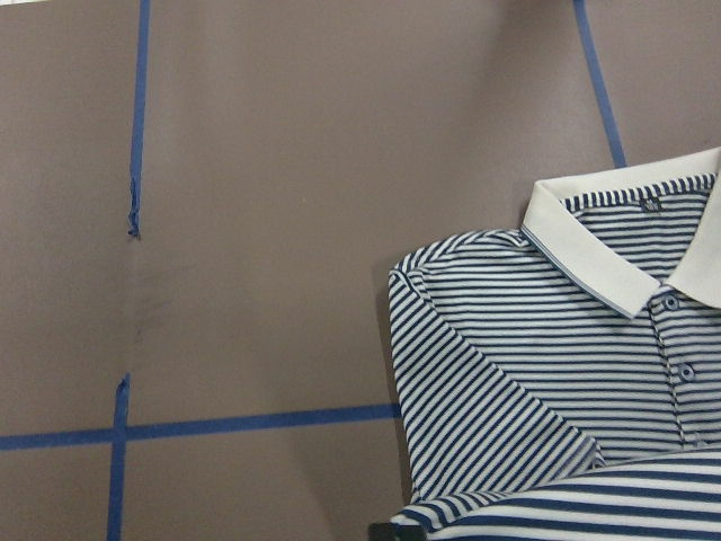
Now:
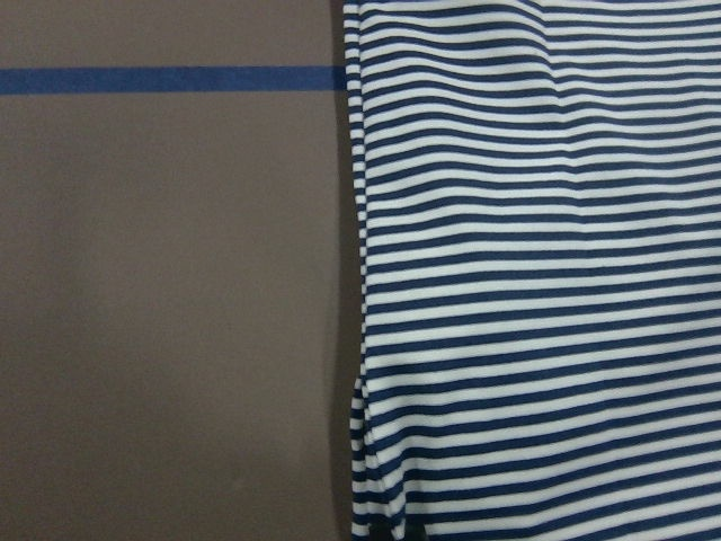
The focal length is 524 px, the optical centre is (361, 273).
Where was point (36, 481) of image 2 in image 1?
out of view
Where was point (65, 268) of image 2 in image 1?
[244, 520]
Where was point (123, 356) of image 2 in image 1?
out of view
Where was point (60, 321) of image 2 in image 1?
out of view
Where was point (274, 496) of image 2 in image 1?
out of view
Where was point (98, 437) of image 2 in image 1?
out of view
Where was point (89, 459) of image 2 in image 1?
out of view
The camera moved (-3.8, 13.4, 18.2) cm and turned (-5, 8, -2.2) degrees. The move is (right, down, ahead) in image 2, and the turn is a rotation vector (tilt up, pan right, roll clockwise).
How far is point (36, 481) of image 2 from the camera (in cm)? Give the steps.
Match in image 1: out of view, so can't triangulate
Depth by eye ≈ 15.7 cm
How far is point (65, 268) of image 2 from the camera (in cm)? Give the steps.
Match in image 1: (244, 520)
Lens distortion: small
With the camera's turn undone = (244, 520) rotated by (5, -8, 2.2) degrees = (161, 469)
Parallax in y = 469 − 268 = 201 px
Pixels from centre = 469 − 273 = 196 px
Depth = (focal length × move down − pixels from centre × move ahead) / parallax = (524 × 13.4 − 196 × 18.2) / 201 = (7021.6 − 3567.2) / 201 = 3454.4 / 201 = 17.2 cm
